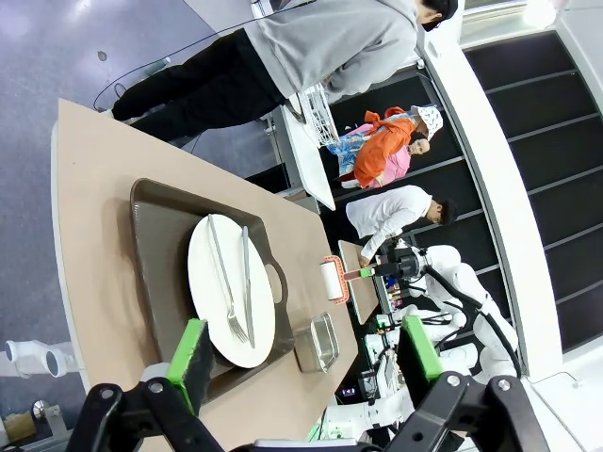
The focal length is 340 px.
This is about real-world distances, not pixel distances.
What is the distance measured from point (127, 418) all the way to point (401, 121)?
7.484 ft

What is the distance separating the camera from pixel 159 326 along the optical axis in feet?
1.239

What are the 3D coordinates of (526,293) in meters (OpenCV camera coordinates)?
(3.020, 0.828, 3.845)

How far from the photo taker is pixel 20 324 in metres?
0.802

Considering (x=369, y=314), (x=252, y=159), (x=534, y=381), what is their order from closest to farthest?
(x=369, y=314) < (x=252, y=159) < (x=534, y=381)

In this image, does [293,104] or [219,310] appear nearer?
[219,310]

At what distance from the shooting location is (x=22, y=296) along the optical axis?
843mm

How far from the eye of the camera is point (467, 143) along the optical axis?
4275 millimetres

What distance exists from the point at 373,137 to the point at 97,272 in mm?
1989

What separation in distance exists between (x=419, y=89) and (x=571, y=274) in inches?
137.60

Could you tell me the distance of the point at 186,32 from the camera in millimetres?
2538

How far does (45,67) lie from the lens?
3.584 feet

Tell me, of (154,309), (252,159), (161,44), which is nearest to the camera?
(154,309)

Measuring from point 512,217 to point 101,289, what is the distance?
4.777m

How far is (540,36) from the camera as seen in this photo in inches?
151.91

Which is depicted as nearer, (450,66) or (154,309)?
(154,309)

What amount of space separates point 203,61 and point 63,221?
107.5cm

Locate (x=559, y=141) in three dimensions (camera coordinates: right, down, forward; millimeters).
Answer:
(3705, -1288, 3795)

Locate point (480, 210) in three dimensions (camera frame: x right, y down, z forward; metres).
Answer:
(2.456, -0.289, 4.250)

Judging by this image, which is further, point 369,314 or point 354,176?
point 369,314

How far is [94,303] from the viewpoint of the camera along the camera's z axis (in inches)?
11.78

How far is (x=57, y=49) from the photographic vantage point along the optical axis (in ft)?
3.821

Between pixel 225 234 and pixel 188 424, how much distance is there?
50.5 cm
